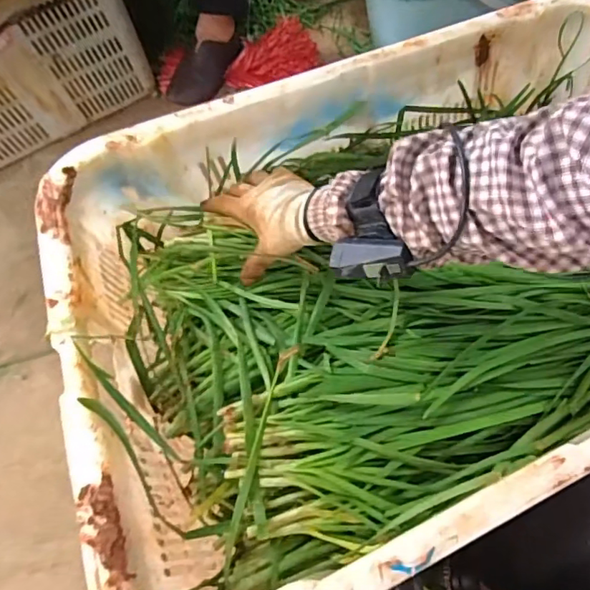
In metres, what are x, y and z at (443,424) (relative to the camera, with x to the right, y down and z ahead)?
(0.146, 0.122, 0.465)

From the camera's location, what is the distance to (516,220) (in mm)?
310

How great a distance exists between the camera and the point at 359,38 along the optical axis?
1.095 m

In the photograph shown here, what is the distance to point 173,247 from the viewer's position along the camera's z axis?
57.2cm

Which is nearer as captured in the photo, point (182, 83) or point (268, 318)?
point (268, 318)

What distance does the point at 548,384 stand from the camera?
0.483 metres

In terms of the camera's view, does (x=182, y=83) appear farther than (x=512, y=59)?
Yes

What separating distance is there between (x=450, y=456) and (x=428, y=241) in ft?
0.700

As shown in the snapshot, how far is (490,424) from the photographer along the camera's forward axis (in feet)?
1.535

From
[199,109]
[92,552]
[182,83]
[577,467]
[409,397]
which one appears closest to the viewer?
[577,467]

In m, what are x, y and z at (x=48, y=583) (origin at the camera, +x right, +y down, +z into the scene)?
(-0.285, 0.351, 0.720)

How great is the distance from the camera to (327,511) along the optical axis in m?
0.436

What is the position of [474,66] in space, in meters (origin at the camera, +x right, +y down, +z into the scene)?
(0.226, -0.284, 0.575)

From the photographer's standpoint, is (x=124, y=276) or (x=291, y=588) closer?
(x=291, y=588)

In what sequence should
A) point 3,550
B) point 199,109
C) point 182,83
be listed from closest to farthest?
point 199,109, point 3,550, point 182,83

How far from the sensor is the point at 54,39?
36.02 inches

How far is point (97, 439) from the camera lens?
406 millimetres

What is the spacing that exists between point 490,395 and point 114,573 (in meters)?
0.332

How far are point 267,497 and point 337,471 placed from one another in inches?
2.43

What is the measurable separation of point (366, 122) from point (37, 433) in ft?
2.090

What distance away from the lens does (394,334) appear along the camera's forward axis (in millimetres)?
517

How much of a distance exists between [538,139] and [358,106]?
313 millimetres

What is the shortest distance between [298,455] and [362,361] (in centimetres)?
10.4
